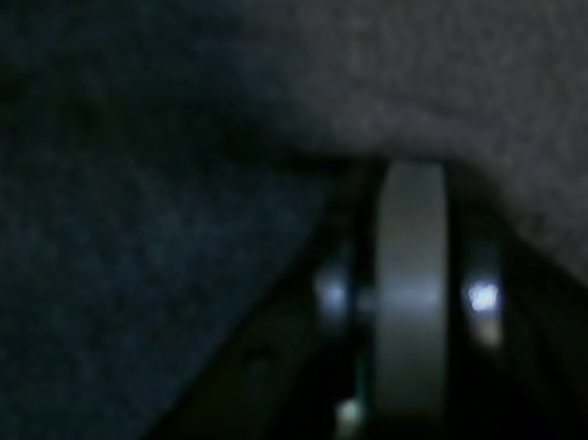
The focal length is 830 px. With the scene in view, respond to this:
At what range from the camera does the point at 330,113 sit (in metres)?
0.114

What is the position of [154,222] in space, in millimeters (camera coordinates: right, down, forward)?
(-18, 1, 116)

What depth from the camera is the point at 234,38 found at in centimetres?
11.7

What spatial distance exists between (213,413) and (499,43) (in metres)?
0.067

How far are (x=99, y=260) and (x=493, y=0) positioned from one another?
63 millimetres

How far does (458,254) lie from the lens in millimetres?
96

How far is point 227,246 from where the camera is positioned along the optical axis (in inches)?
4.48

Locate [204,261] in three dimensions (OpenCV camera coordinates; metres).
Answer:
(-0.011, 0.006, 0.114)

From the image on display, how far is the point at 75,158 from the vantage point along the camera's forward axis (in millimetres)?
118

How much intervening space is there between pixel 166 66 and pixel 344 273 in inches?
1.65

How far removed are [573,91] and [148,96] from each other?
0.188 feet

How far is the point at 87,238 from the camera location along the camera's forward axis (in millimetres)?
116

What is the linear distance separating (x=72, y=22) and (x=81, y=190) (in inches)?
0.89

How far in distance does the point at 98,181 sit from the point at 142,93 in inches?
0.52

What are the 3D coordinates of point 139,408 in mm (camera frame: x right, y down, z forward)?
(-20, 25, 112)

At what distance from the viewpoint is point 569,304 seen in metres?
0.085

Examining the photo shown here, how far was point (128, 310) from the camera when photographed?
0.114 m

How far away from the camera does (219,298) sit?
0.368 feet
